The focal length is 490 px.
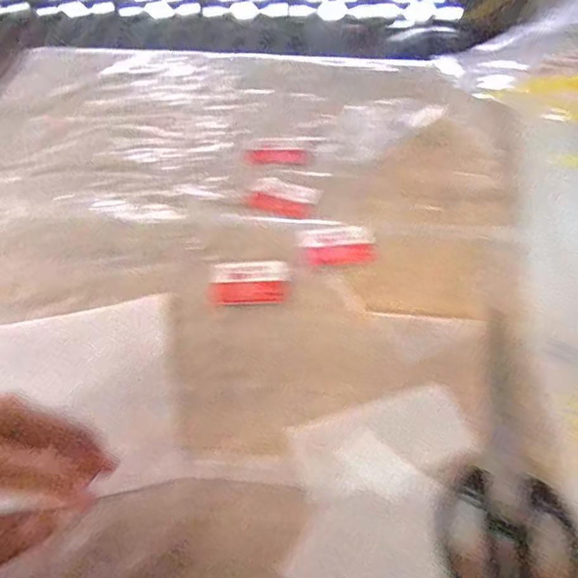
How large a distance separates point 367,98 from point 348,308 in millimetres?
264

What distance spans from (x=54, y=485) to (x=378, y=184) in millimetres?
339

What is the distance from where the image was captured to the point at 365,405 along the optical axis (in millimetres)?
314

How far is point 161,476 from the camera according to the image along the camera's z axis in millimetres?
282

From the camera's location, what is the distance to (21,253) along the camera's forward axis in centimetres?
39.3

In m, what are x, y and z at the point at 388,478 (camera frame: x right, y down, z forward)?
(0.057, 0.110, 0.284)

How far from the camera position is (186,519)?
0.876ft

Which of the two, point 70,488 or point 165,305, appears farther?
point 165,305

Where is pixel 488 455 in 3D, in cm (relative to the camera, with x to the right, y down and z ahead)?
(11.7, 9.8, 28.8)

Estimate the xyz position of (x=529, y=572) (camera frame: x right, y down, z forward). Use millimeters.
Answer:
(122, 143, 248)

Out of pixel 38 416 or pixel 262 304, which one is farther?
pixel 262 304

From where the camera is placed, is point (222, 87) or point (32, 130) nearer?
point (32, 130)

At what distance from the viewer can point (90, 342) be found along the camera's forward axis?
0.341 m

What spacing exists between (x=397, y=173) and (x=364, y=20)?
231.7 centimetres

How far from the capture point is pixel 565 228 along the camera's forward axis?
0.371 m

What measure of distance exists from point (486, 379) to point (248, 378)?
156mm

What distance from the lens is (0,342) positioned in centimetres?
34.1

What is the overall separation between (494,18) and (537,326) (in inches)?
92.47

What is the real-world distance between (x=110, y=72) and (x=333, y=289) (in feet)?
1.255

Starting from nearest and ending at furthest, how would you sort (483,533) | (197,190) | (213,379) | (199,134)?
1. (483,533)
2. (213,379)
3. (197,190)
4. (199,134)

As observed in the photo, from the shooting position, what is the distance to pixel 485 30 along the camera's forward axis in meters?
2.237

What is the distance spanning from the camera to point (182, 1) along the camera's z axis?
2.366 metres

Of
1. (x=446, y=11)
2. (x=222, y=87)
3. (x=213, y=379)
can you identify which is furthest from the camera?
(x=446, y=11)
